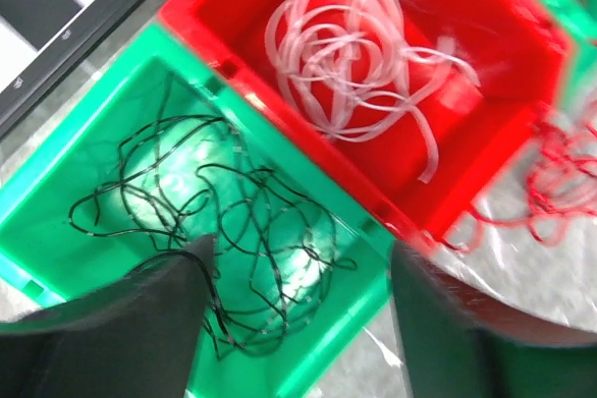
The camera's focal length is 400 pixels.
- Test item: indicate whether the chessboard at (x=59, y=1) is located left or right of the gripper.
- Left
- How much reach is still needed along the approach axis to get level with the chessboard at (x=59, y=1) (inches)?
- 4.9 inches
